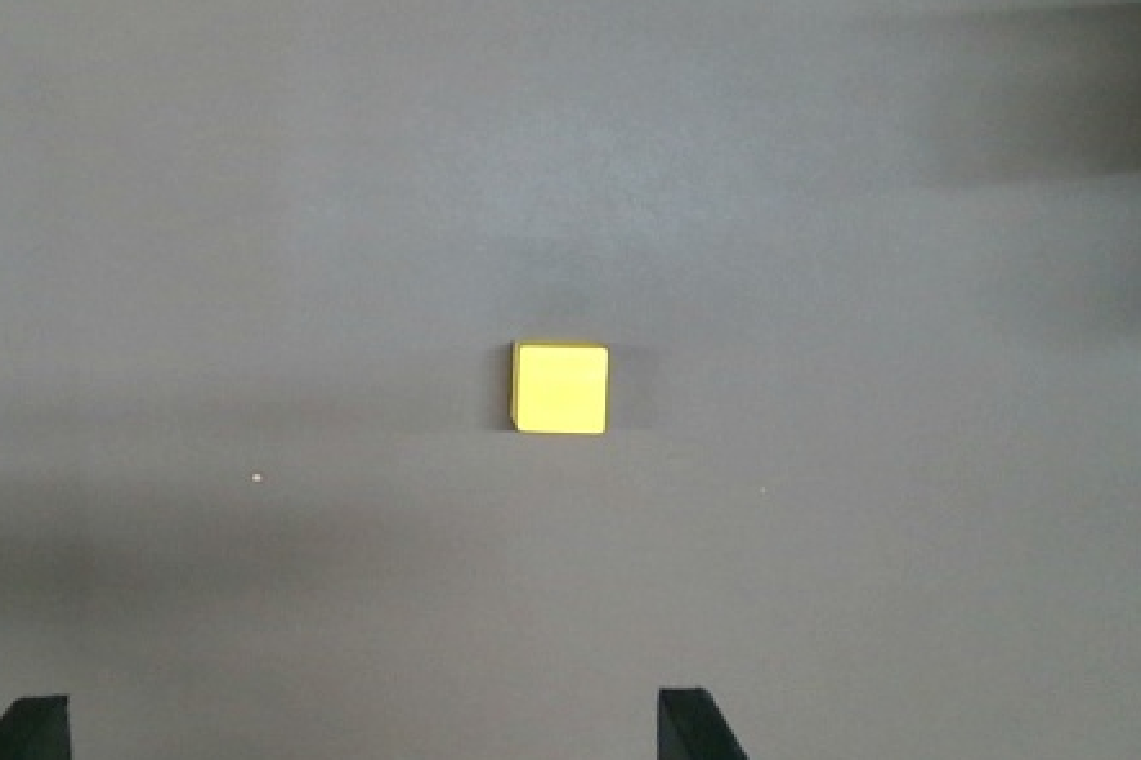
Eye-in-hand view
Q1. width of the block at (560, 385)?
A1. Around 0.055m.

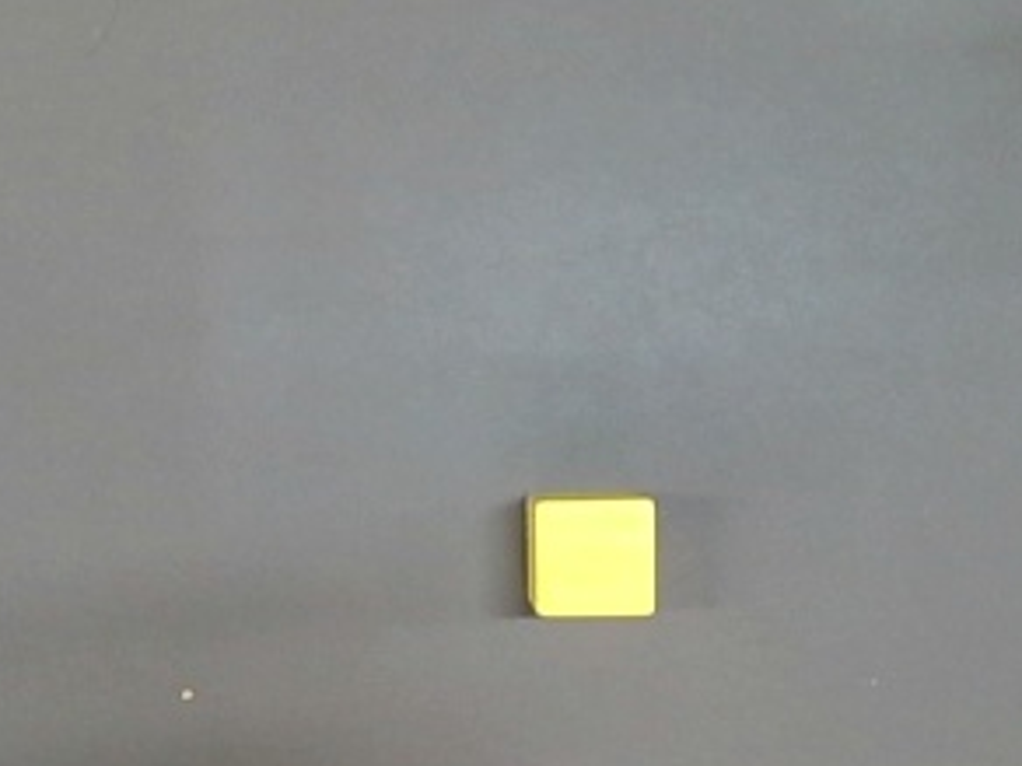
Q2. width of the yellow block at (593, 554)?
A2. Around 0.055m.

